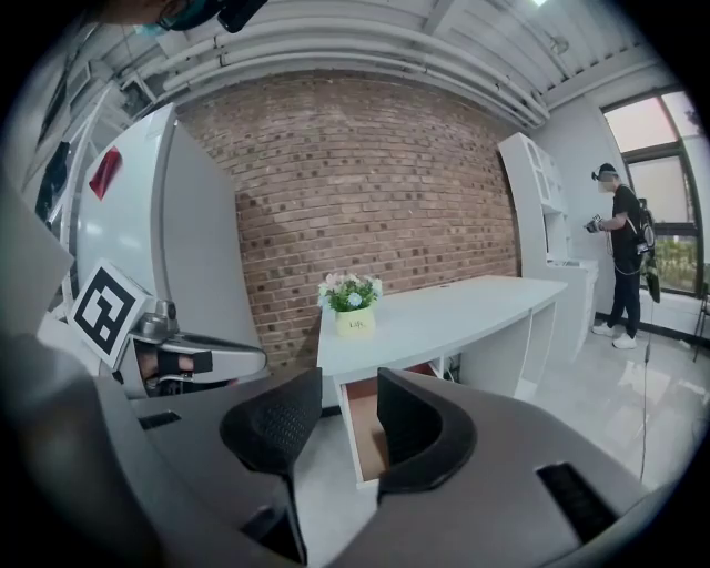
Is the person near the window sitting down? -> No, they are standing.
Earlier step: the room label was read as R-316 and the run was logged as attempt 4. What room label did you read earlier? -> R-316
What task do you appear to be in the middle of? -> I seem to be opening or closing a drawer in the white desk.
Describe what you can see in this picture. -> A white desk with a pot of flowers on it and an open drawer stands by a brick wall, with a dark gripper in front and a person in dark clothes near a window.
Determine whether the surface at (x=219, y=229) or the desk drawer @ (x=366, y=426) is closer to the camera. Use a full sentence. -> Of the two, the surface at (x=219, y=229) and the desk drawer @ (x=366, y=426), the one nearest the camera is the desk drawer @ (x=366, y=426).
